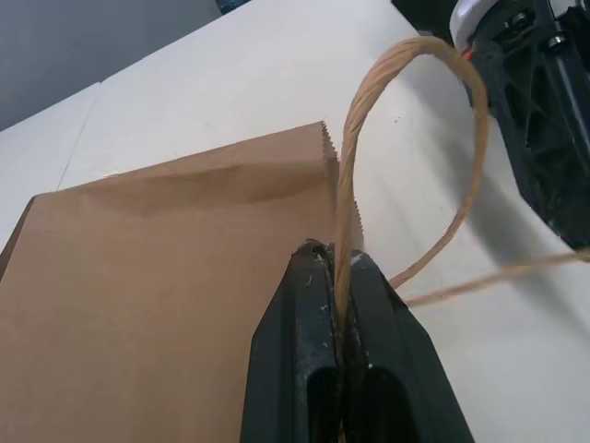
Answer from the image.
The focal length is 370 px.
What is the distance between the camera and point x=434, y=157, in centimeters? No need to be exact. Digits only.
23
Distance of point x=266, y=343 relative to point x=538, y=317, in centimeters? No need to be exact. Digits only.
14
Guess how far point x=454, y=179 is from the lens. In centimeters, please. No need to be exact. Digits only.
21
From where this photo was taken, how far away is point x=312, y=304, in centimeters? No need to be exact. Digits only.
7
what is distance of point x=538, y=317 to the camera
In centimeters, please. No need to be exact. Digits only.
15
